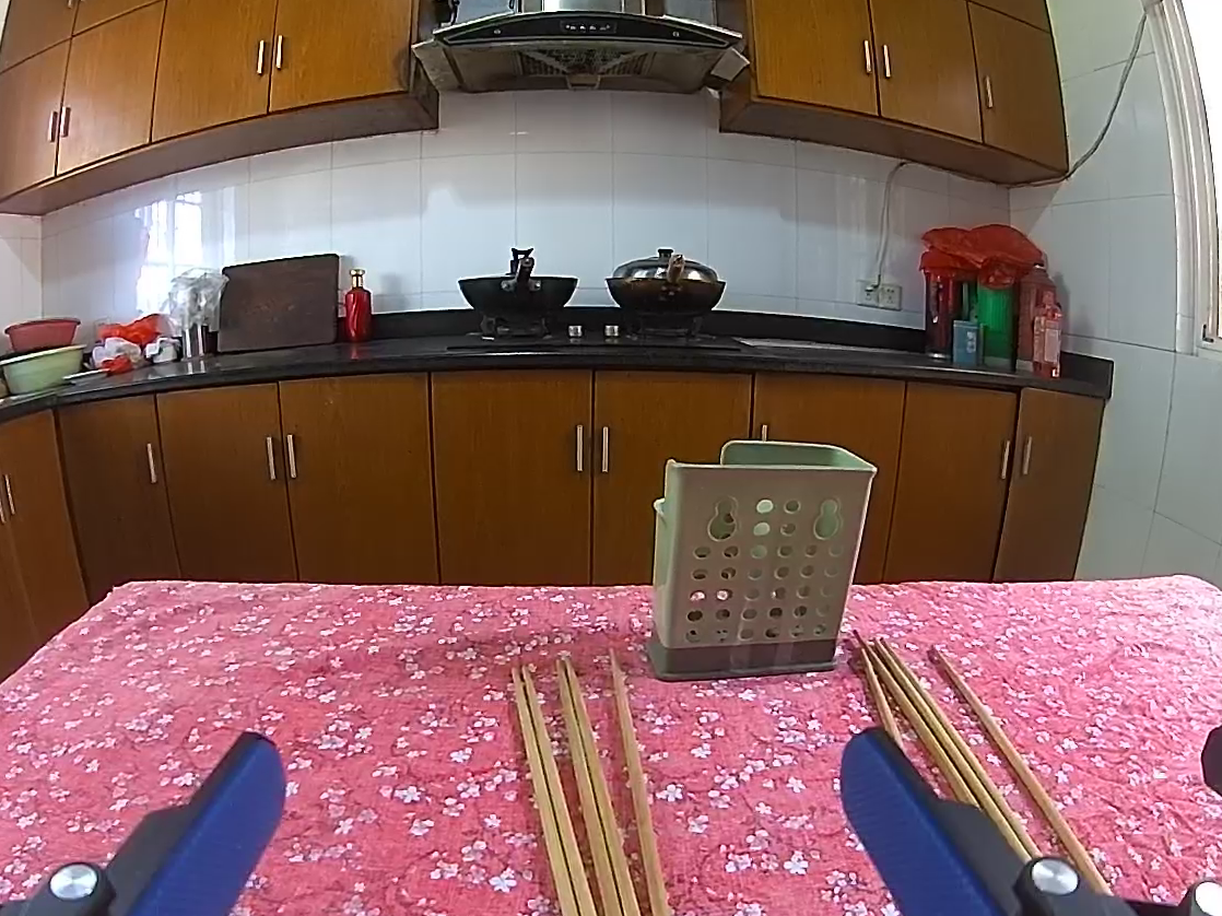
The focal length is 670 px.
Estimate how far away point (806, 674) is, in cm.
42.6
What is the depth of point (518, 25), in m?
1.29
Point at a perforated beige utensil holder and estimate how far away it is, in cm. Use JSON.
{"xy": [755, 532], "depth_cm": 38.9}
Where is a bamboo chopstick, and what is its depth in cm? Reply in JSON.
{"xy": [622, 700], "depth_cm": 39.0}
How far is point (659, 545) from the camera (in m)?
0.42
